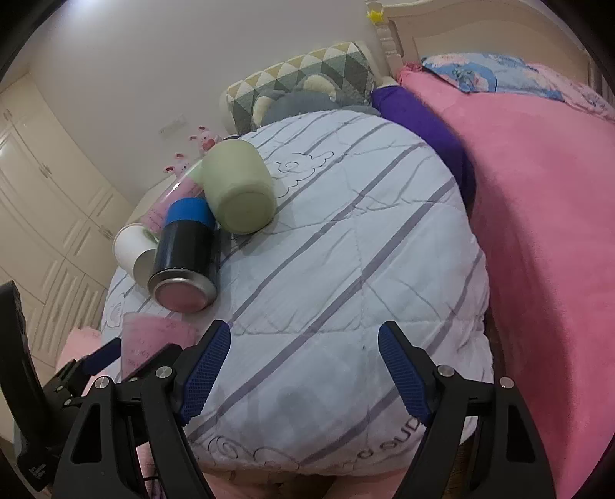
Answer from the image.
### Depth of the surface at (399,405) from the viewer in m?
0.112 m

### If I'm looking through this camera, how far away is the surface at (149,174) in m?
1.466 m

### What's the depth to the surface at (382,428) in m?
0.110 m

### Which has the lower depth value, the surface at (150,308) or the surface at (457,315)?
the surface at (457,315)

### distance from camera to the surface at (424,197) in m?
0.175 m

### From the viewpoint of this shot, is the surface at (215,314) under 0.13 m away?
no

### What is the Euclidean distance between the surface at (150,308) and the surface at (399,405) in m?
0.277 m

